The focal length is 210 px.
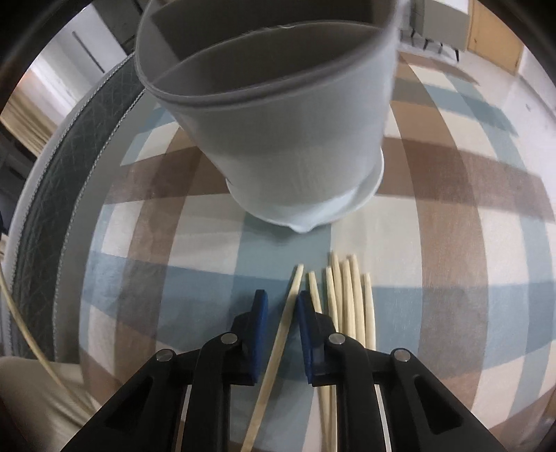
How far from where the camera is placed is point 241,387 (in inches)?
4.41

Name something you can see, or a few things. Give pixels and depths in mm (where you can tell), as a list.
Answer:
- holder (278, 138): 61 mm
- worktop (487, 243)

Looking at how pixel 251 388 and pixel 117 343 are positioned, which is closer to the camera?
pixel 251 388

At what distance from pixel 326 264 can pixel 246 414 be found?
113mm

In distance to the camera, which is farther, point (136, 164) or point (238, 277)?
point (136, 164)

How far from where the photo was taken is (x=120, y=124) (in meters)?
0.52

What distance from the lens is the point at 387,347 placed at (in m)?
0.10

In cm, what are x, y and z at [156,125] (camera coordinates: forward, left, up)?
(23.7, 18.5, 16.9)

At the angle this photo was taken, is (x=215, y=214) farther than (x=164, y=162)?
No

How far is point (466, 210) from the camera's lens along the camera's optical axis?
0.12m

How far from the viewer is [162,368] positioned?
60 mm

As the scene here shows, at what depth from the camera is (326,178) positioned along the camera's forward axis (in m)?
0.09

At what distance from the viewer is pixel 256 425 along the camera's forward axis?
10.0 centimetres

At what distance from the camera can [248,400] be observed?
108mm

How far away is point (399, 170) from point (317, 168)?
0.328ft

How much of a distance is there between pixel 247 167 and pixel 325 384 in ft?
0.29

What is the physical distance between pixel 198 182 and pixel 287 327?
0.14 m

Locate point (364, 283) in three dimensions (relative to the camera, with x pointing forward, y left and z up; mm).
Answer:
(119, -48, -24)
